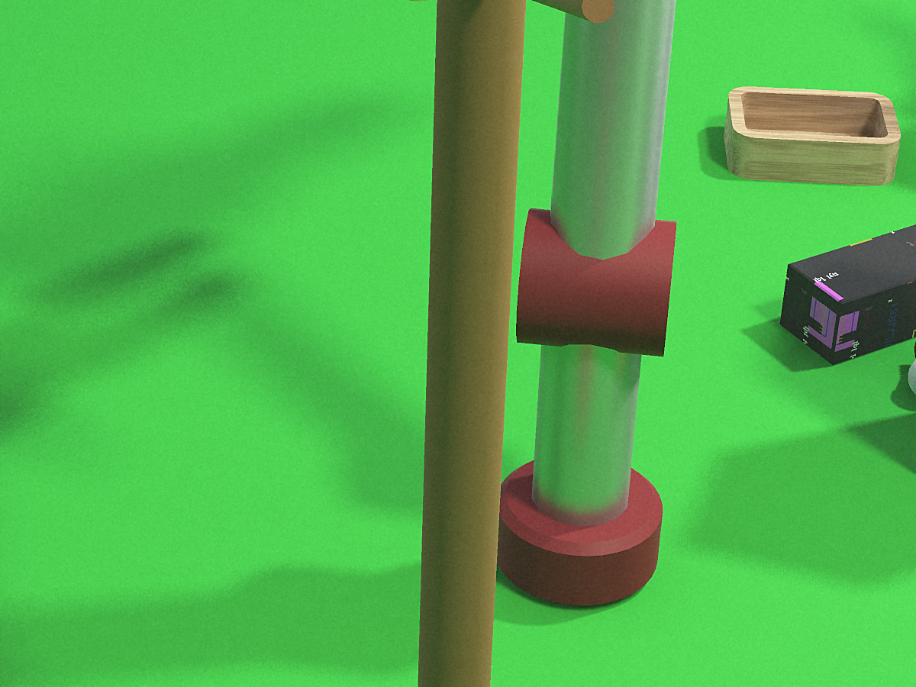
Range to point [849, 114]? Measure in centimeters. Use a full sentence.
Looking through the camera, point [849, 114] is about 129.7 centimetres away.
Range to the tray at [811, 136]? Measure in centimeters. Use a full sentence.
Looking through the camera, the tray at [811, 136] is about 124.7 centimetres away.
Range to point [831, 298]? Measure in centimeters. Use a full sentence.
Looking through the camera, point [831, 298] is about 108.3 centimetres away.
